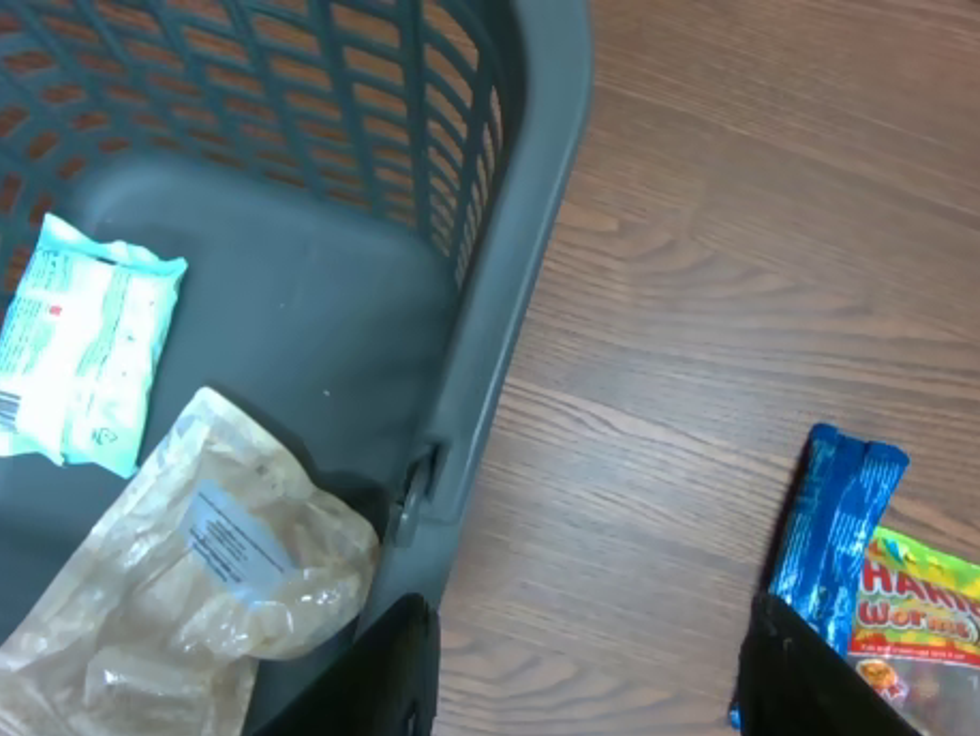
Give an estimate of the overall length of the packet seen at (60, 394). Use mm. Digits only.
119
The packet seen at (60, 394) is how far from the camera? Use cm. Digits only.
35.9
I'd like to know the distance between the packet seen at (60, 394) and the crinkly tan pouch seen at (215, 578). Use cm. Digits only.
12.7
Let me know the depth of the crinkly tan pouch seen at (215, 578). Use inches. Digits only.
13.7
